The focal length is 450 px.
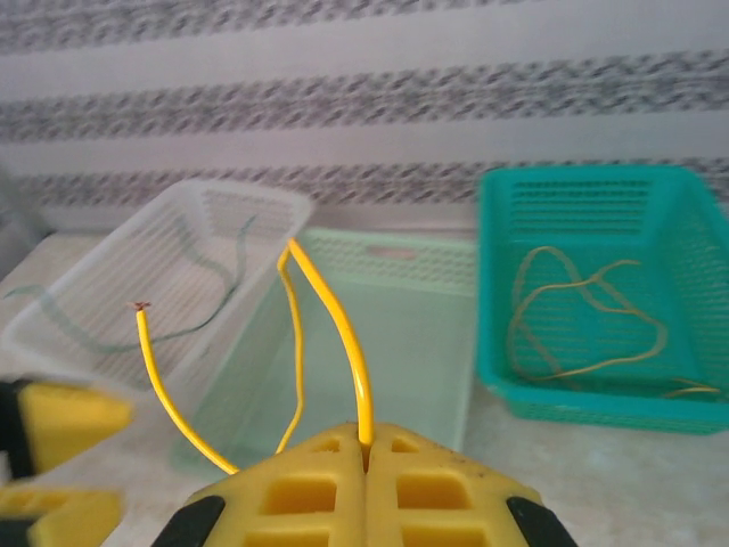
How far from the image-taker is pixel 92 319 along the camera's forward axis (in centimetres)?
60.2

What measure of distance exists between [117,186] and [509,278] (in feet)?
2.218

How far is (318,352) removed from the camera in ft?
1.835

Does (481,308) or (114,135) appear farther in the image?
(114,135)

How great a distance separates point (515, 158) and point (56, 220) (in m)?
0.860

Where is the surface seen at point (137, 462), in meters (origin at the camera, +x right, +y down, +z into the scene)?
(-0.252, 0.203, 0.491)

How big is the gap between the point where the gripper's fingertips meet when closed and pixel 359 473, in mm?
23

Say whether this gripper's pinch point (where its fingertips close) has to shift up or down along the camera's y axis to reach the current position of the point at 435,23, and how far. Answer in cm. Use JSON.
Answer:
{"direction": "up", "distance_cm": 33.0}

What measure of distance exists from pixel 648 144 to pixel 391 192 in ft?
1.137

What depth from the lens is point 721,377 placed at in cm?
43.4

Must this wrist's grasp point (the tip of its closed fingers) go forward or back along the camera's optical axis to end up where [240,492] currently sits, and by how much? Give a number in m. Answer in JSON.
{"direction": "back", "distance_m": 0.028}

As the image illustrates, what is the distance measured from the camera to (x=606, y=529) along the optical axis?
384 mm

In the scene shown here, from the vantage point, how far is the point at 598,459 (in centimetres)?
42.5

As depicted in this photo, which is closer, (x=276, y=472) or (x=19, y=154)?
(x=276, y=472)

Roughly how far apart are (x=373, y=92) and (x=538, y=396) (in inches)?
16.71

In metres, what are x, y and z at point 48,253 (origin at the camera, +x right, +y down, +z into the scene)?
(-0.576, -0.045, 0.807)

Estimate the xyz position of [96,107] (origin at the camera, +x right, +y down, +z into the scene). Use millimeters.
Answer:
(-410, -261, 677)

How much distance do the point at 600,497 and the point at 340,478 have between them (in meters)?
0.431

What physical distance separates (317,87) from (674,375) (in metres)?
0.544

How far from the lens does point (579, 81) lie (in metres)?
0.529

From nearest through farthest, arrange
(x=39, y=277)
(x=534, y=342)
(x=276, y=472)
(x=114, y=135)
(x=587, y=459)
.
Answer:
(x=276, y=472), (x=587, y=459), (x=534, y=342), (x=114, y=135), (x=39, y=277)

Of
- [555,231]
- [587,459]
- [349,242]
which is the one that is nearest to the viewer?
[587,459]

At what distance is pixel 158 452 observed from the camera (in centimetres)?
49.5

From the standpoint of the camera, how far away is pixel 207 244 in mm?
737

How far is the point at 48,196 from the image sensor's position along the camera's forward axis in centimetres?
83.6

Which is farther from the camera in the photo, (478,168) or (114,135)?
(114,135)

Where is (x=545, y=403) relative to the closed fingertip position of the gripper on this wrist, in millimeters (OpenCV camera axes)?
(147, 67, 271)
